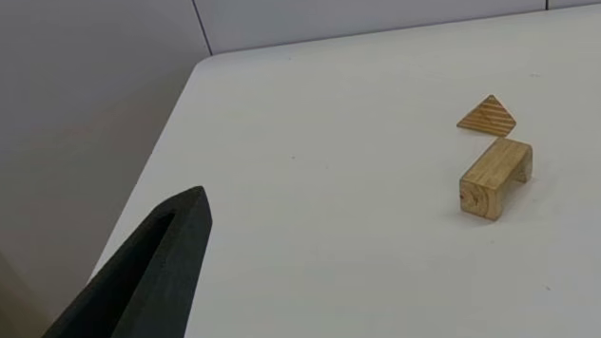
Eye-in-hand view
> Give the range difference of the spot at pixel (x=14, y=247) relative to the spot at pixel (x=554, y=9). Use centimetres.
It's 32.5 cm deeper.
> Is distance camera to the spot at pixel (x=537, y=125) smaller than 30 cm?
no
> Give the depth of the spot at pixel (x=215, y=13) relative to the camera. Use centimetres.
The camera is 75.4 cm from the spot at pixel (x=215, y=13).
> Can you tell how far the spot at pixel (x=303, y=298) is from the camera in centimetres?
Estimated at 40.6 cm.
> What depth would a depth sensor at the camera report for the spot at pixel (x=21, y=246) in centimetres?
102.1 cm or so.
> 36 cm: is the spot at pixel (x=397, y=115) farther than that from the camera?
yes
> Judging from the image, how far is the spot at pixel (x=554, y=9) from the spot at pixel (x=397, y=115) in centimetres?
Close to 27.9 cm.
